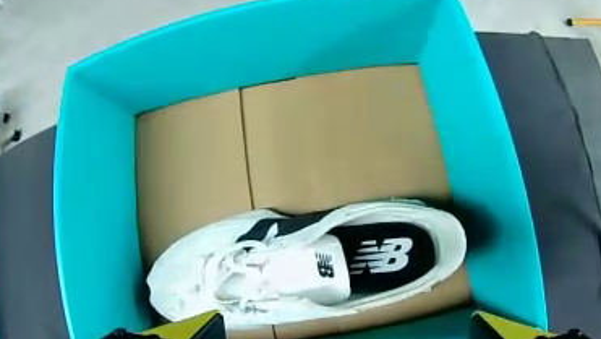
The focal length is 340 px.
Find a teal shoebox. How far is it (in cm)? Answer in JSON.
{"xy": [315, 33], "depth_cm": 29.4}
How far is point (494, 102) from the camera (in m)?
0.23
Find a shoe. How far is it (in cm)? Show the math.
Pixel: (261, 268)
Endpoints: (302, 215), (312, 319)
Apparent size = √((312 - 302)² + (319 - 215)²) = 104 px
Actual size ≈ 8.1 cm
Distance from the camera = focal length · actual size / apparent size = 340 · 8.1 / 104 = 26.5 cm
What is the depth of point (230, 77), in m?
0.34
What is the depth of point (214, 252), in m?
0.27
